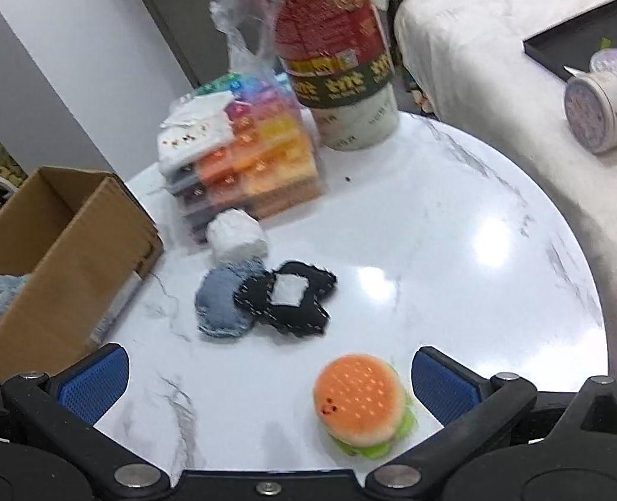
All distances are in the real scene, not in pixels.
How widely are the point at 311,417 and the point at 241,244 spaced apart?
148mm

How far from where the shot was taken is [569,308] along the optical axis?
0.252 metres

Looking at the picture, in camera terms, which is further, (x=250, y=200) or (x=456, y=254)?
(x=250, y=200)

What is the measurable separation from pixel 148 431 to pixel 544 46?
104.0 centimetres

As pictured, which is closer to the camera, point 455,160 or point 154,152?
point 455,160

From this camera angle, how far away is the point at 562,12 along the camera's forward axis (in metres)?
0.903

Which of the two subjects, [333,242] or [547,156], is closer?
[333,242]

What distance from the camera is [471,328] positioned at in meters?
0.270

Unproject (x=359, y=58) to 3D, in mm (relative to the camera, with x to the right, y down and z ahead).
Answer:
(46, -161, 348)

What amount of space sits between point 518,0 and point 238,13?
1.061 meters

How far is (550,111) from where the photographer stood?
2.373 ft

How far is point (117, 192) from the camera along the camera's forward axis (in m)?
0.347

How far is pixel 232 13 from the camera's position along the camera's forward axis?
330 millimetres

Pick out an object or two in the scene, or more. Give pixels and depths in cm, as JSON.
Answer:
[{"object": "burger", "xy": [363, 405], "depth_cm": 22.7}]

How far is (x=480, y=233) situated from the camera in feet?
1.025

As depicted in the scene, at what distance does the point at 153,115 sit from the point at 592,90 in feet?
4.338

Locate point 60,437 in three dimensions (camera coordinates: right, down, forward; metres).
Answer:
(-0.041, 0.032, 0.061)

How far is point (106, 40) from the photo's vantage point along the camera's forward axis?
1191 mm
